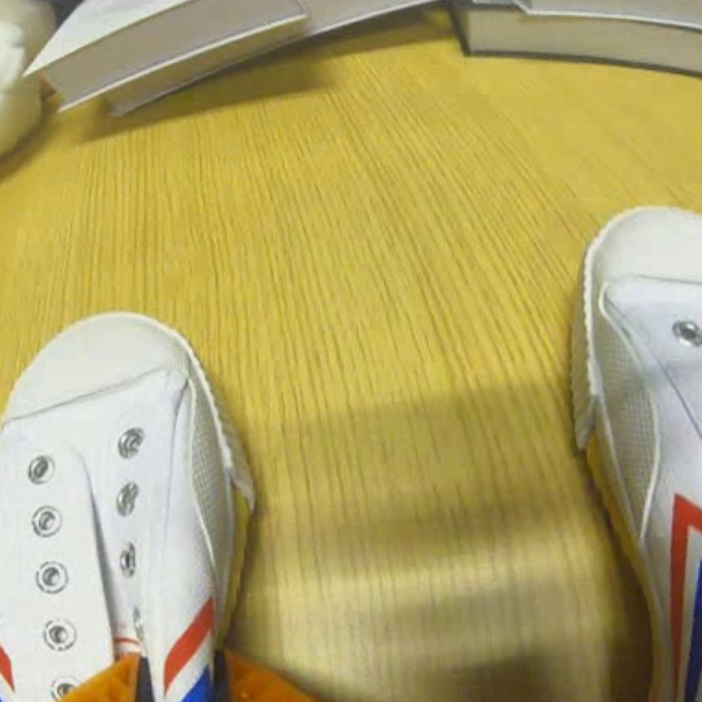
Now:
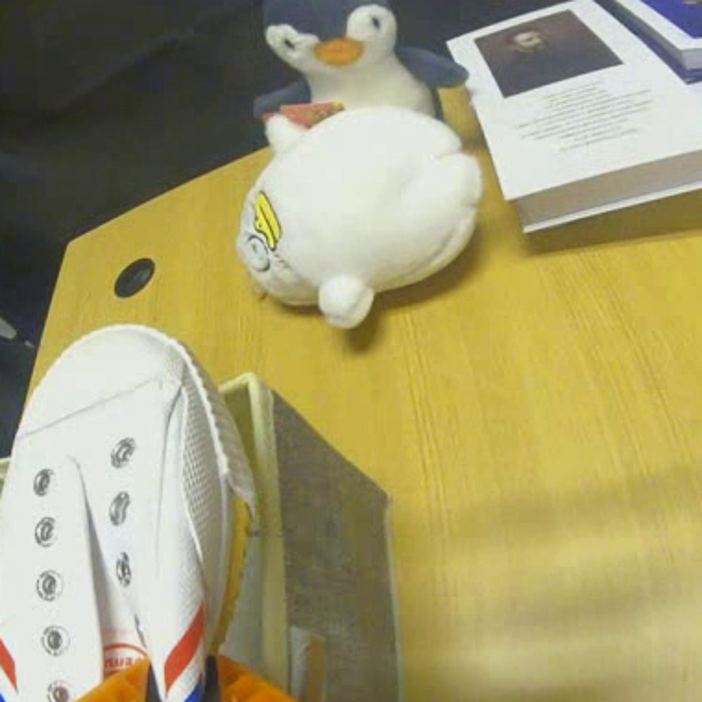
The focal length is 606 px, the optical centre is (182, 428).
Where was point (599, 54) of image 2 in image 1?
out of view
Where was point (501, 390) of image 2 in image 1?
out of view
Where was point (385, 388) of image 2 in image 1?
out of view
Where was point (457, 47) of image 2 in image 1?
out of view
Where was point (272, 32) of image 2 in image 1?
out of view
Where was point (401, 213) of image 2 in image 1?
out of view
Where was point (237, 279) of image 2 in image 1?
out of view
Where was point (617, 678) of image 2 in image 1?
hidden
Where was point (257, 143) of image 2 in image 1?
out of view
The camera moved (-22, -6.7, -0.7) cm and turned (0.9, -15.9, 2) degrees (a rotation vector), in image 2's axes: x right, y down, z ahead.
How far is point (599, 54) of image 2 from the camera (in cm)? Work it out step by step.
In image 1: out of view, so can't triangulate
Estimated depth ≈ 28.8 cm
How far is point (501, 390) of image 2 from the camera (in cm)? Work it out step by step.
In image 1: out of view, so can't triangulate
Estimated depth ≈ 34.2 cm
